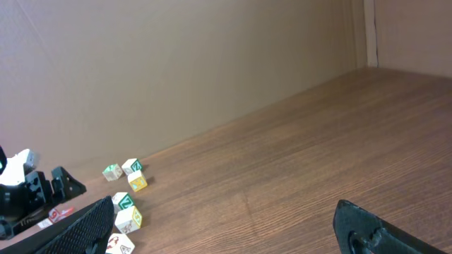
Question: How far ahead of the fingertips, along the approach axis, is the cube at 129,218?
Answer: 20.3 cm.

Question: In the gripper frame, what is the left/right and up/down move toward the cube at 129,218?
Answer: 15.5 cm to the left and 21.9 cm down.

